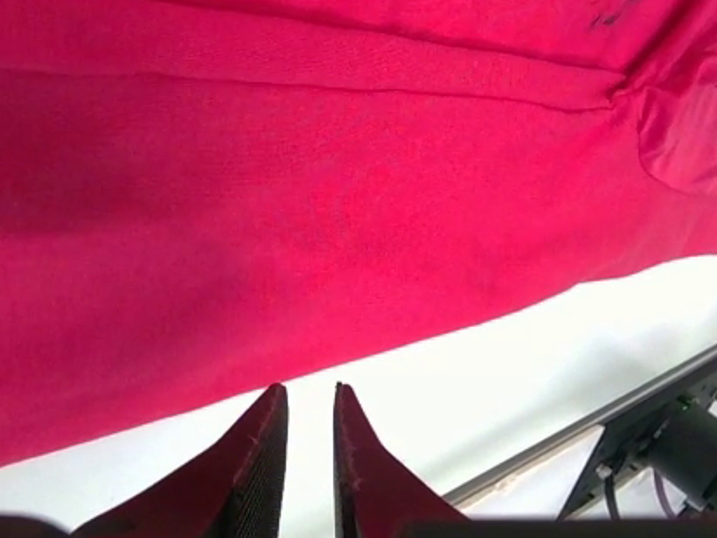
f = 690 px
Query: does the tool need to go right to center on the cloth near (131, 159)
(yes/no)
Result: no
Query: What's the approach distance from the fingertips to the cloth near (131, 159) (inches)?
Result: 2.0
